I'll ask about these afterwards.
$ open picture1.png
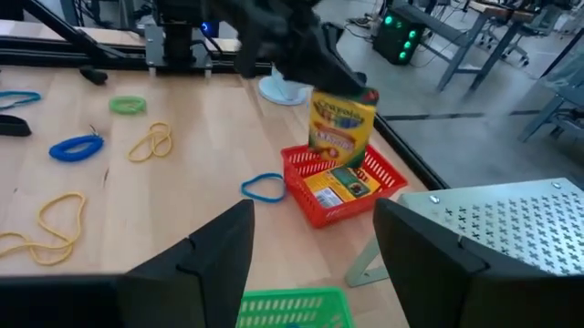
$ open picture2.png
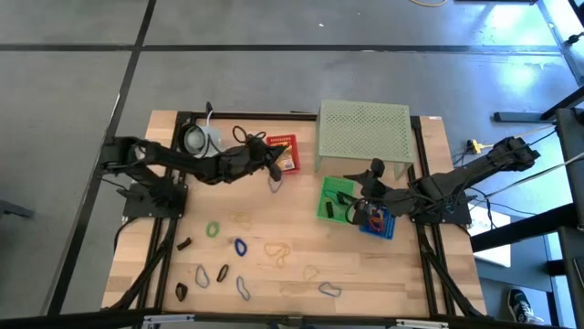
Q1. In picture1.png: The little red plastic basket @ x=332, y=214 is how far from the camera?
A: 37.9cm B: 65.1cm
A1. A

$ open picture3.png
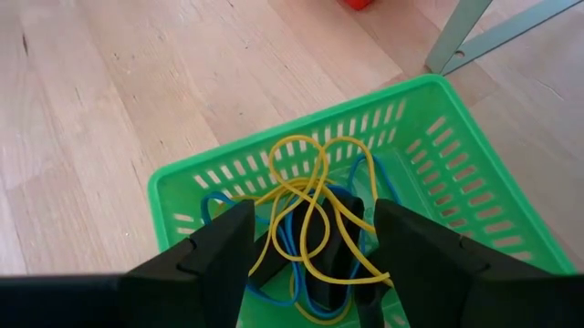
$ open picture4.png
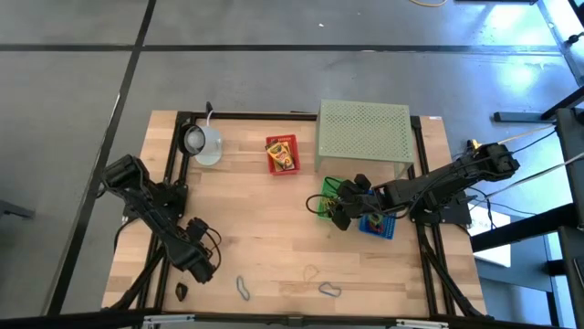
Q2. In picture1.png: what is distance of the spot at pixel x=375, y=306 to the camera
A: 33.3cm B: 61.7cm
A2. A

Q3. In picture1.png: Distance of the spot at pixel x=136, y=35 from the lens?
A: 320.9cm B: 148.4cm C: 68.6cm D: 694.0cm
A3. C

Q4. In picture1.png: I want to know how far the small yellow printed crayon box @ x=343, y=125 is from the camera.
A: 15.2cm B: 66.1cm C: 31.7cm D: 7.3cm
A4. C

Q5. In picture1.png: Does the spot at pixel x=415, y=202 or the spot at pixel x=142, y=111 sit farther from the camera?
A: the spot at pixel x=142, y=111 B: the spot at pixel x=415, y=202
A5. A

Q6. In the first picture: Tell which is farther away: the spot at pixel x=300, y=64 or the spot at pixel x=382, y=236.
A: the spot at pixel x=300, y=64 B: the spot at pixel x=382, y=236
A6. A

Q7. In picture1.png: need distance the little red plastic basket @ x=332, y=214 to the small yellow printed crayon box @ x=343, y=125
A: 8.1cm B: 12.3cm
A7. B

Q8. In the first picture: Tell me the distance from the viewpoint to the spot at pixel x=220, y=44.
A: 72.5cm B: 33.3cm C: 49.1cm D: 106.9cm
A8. A

